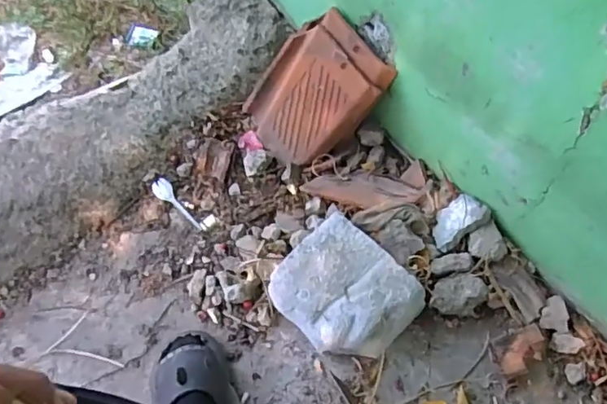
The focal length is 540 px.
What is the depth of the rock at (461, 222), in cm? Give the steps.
Edges: (436, 247), (488, 207)
Actual size ≈ 12.2 cm
Apparent size = √((488 - 436)² + (247 - 207)²) = 66 px
Depth = focal length × actual size / apparent size = 540 × 12.2 / 66 = 99.8 cm
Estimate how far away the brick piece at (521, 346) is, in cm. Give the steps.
Edges: (499, 367), (544, 337)
Actual size ≈ 9.3 cm
Apparent size = √((544 - 499)² + (367 - 337)²) = 54 px
Depth = focal length × actual size / apparent size = 540 × 9.3 / 54 = 93.0 cm
